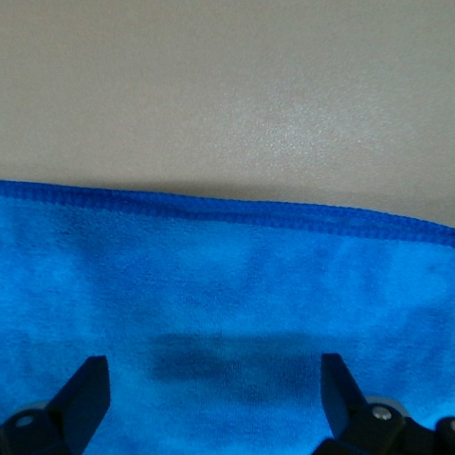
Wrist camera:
To get the tool pointing straight at the towel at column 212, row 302, which way do I go and by how much? [inches] 0.0 inches to the left and 1.0 inches up
How far forward along the gripper's axis does the towel sit relative to the gripper's fingertips? [inches] 0.2 inches
